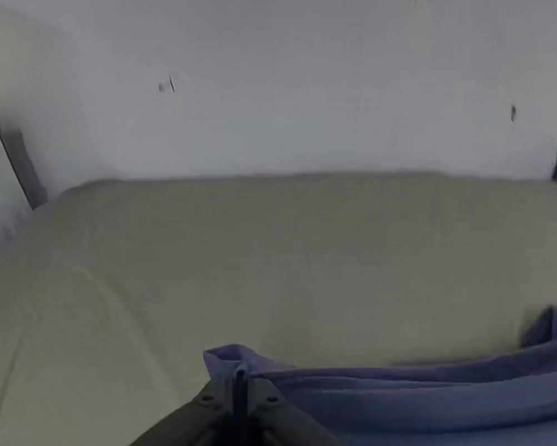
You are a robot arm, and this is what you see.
From the lens, the point at x=145, y=371 is about three hundred forty-two millimetres away.
From the lens, the point at x=197, y=427 is about seventy-two millimetres away.
From the lens, the point at x=482, y=73 is about six hundred eighty millimetres away.
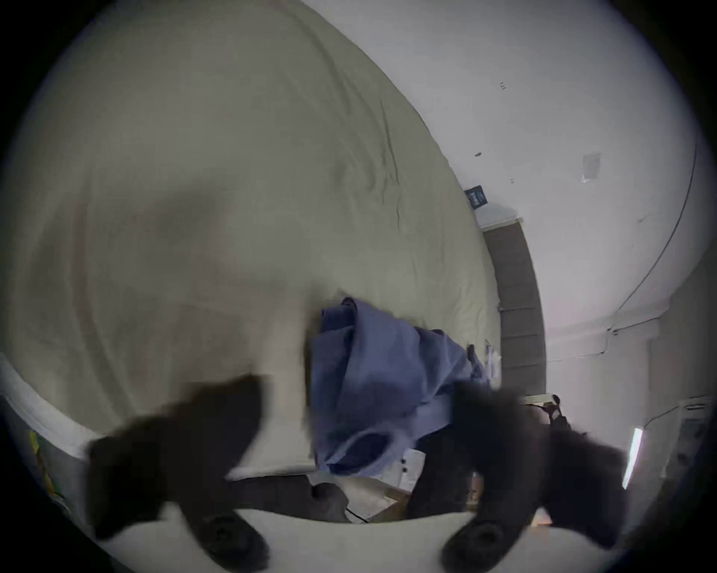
From the lens, the point at x=302, y=333 is about one hundred sixty-two millimetres away.
From the lens, the point at x=437, y=215 is about four hundred ninety-two millimetres away.
From the lens, the point at x=441, y=204 is about five hundred fifty-five millimetres away.
